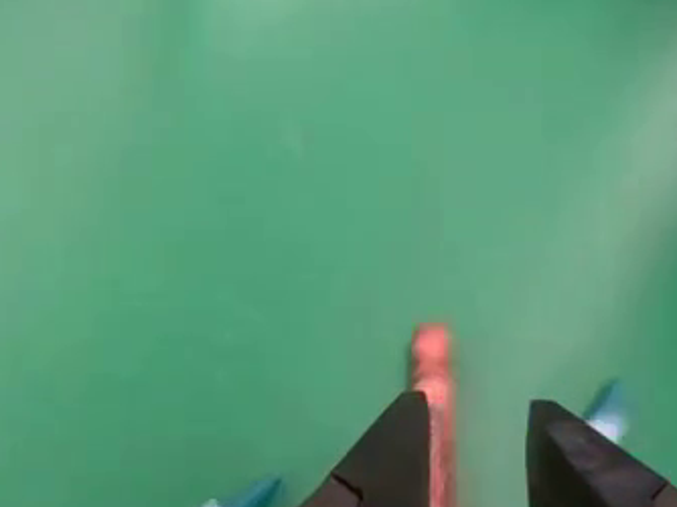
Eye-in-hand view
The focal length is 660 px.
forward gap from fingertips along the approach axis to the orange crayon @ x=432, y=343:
4.8 cm.
